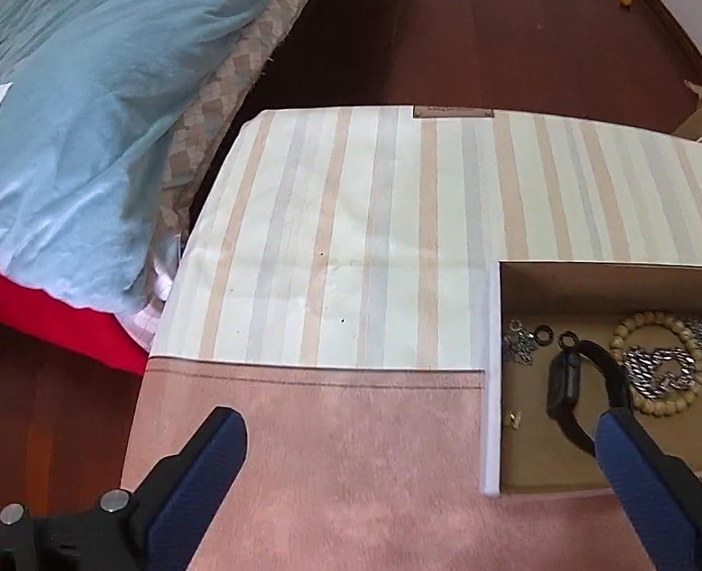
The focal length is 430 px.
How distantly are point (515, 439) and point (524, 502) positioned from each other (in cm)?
4.1

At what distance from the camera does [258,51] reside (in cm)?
52.7

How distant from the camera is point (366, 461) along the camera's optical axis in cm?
24.9

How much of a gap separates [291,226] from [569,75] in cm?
105.2

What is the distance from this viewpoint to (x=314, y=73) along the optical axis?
1139mm

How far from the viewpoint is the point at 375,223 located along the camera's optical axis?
1.061 feet

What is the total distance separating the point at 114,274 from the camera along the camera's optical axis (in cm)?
34.2

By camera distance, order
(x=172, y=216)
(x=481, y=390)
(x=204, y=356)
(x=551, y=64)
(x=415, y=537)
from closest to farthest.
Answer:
1. (x=415, y=537)
2. (x=481, y=390)
3. (x=204, y=356)
4. (x=172, y=216)
5. (x=551, y=64)

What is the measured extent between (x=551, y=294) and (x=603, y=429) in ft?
0.496

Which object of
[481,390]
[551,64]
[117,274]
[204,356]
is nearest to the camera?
[481,390]

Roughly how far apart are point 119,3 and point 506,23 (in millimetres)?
1200

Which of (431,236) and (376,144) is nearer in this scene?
(431,236)

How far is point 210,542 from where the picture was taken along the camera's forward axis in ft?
0.797

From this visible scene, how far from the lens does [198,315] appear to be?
32.1 cm

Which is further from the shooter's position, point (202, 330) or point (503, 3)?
point (503, 3)

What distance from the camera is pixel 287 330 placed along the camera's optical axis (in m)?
0.300

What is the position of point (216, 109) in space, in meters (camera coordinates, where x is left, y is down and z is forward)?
(0.171, -0.213, 0.477)

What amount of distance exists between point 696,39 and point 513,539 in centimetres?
149.9

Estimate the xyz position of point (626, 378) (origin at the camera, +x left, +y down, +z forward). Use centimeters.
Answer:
(-16.7, 5.8, 21.7)

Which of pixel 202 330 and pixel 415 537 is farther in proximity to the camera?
pixel 202 330

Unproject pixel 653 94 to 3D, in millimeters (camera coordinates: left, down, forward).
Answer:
(-838, -558, 896)

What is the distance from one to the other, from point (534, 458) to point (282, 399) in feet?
0.546

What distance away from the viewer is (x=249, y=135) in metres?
0.400
